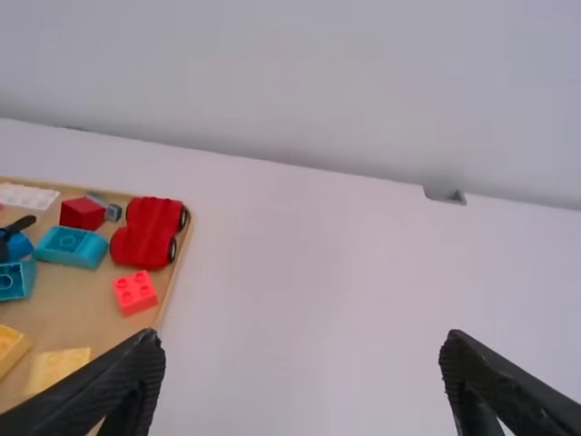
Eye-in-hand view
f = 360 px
Question: Is the small bright red block seen at (137,291) on the gripper's right or left side?
[A] right [B] left
Answer: [B] left

Question: What is the lateral distance, with direction, from the gripper tips to the wooden tray seen at (83,313)?
[A] 202 millimeters to the right [B] 202 millimeters to the left
Answer: [B] 202 millimeters to the left

Question: Moving forward 320 millimeters along where it's aimed, does the hand stay short of the wooden tray seen at (83,313)?
[A] No [B] Yes
Answer: [A] No

Question: The small bright red block seen at (137,291) — how far ahead of the fingertips along the approach axis?
[A] 140 millimeters [B] 200 millimeters
Answer: [B] 200 millimeters

